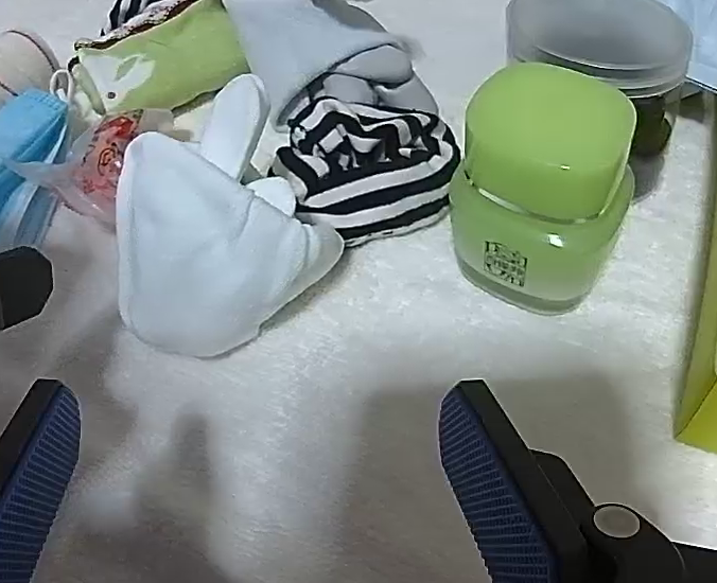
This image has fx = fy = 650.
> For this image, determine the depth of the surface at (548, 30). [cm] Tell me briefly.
The distance between the lens and the surface at (548, 30) is 20.6 centimetres.
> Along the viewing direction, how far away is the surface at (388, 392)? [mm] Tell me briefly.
The camera sees the surface at (388, 392) at a depth of 187 millimetres.
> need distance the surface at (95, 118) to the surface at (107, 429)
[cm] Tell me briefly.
The surface at (95, 118) and the surface at (107, 429) sit about 16.0 centimetres from each other.
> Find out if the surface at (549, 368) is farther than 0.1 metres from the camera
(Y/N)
Y.
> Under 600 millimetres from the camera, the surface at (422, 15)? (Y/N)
Y.
